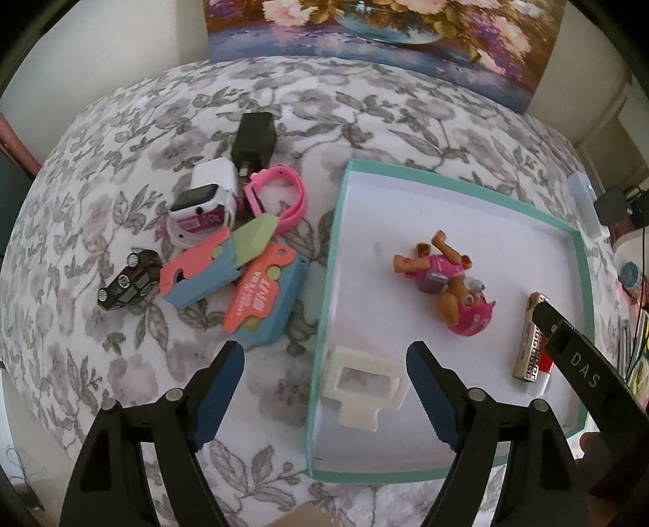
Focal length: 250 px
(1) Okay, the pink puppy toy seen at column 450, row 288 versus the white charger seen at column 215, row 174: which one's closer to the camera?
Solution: the pink puppy toy
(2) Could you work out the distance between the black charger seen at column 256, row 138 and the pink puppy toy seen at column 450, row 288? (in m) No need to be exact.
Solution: 0.19m
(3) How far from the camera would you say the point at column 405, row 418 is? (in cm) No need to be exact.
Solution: 16cm
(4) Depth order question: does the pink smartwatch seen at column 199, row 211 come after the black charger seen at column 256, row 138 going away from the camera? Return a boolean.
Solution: false
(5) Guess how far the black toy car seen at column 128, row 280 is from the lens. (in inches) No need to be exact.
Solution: 6in
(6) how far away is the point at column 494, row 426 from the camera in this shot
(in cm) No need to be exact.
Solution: 5cm
